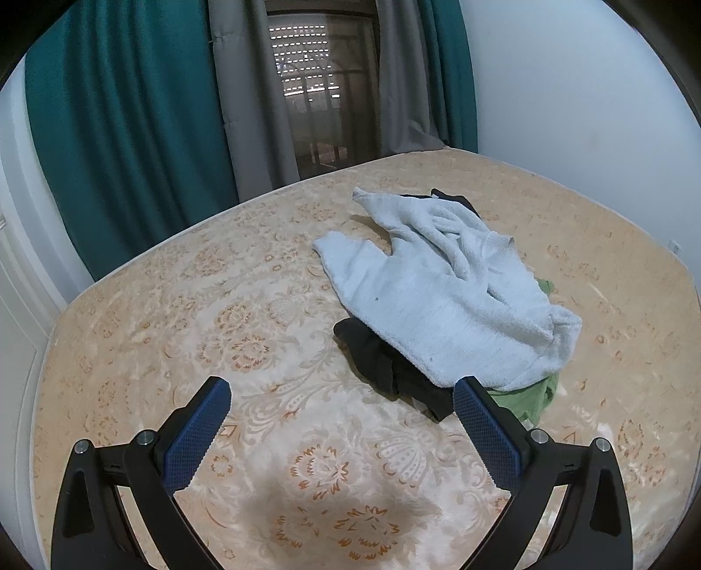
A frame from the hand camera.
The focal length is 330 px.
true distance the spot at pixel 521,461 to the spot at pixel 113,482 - 0.101m
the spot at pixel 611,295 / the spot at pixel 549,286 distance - 0.125m
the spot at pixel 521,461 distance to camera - 0.063m
